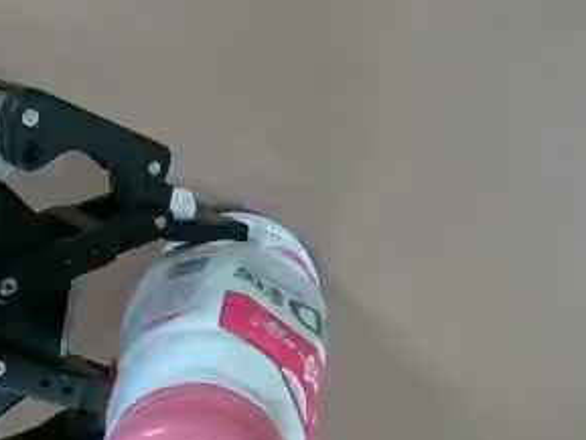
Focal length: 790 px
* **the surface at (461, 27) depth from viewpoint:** 32 cm
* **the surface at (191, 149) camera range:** 33 cm
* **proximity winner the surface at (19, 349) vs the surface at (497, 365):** the surface at (19, 349)
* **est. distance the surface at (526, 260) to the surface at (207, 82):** 15 cm
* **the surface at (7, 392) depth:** 20 cm
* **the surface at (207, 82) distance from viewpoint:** 33 cm
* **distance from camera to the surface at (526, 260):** 34 cm
